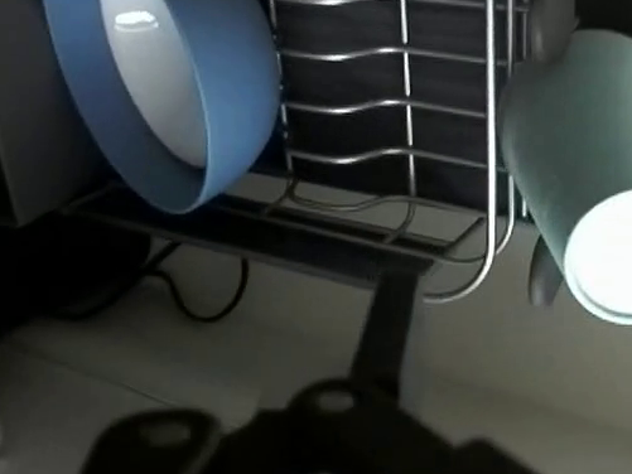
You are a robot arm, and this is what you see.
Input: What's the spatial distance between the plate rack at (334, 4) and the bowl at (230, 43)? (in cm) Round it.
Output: The distance is about 7 centimetres.
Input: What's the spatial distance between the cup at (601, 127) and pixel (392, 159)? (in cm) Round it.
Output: The distance is about 22 centimetres.
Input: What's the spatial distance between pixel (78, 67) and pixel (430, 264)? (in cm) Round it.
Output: The distance is about 26 centimetres.
